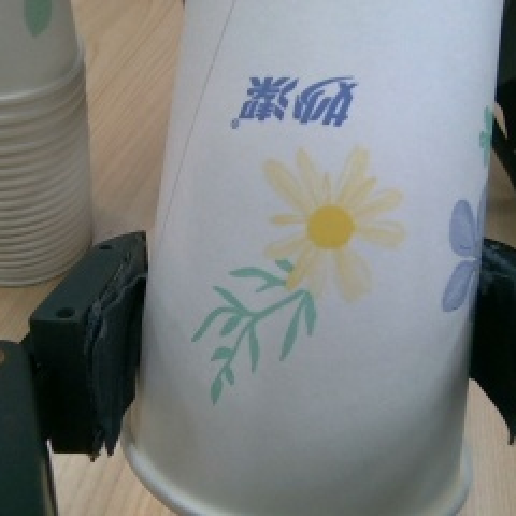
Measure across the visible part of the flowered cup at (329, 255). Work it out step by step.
Physical size ≈ 5.5 cm
Edge pixels: (156, 243), (477, 266)
Size in pixels = sqrt((477 - 156)^2 + (266 - 243)^2) = 322 px
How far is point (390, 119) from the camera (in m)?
0.068
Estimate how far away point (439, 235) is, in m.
0.072
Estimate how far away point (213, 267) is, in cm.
7.4
